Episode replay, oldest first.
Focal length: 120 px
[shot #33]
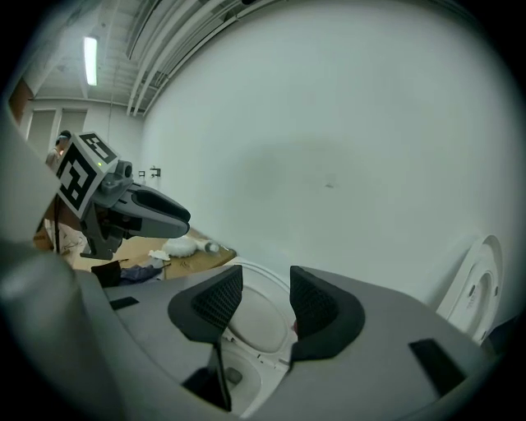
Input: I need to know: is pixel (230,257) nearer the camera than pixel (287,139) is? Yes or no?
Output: no
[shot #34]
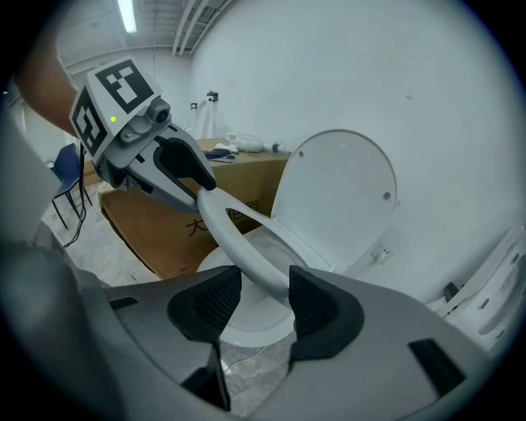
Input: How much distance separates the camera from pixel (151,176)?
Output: 96 millimeters
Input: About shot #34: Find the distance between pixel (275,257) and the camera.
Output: 522 millimeters
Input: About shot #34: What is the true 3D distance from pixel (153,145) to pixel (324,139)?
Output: 384 millimeters
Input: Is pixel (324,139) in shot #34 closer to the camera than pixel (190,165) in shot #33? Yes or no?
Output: yes
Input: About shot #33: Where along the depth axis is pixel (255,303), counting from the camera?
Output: 309 millimeters
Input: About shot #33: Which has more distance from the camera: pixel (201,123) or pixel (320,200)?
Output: pixel (201,123)
